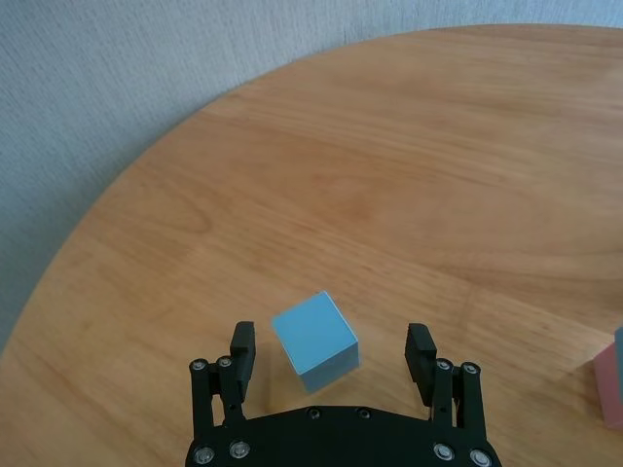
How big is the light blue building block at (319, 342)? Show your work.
Actual span: about 4.0 cm
Edges: (299, 304), (338, 377)
Apparent span = sqrt((338 - 299)^2 + (377 - 304)^2) = 83 px
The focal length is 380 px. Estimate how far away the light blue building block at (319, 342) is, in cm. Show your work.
Distance = focal length * actual span / apparent span = 380 * 4.0 / 83 = 18.3 cm
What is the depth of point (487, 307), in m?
0.198
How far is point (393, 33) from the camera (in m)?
0.427
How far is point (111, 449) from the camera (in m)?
0.182
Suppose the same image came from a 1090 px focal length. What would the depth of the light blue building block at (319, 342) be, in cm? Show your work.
Distance = focal length * actual span / apparent span = 1090 * 4.0 / 83 = 52.5 cm
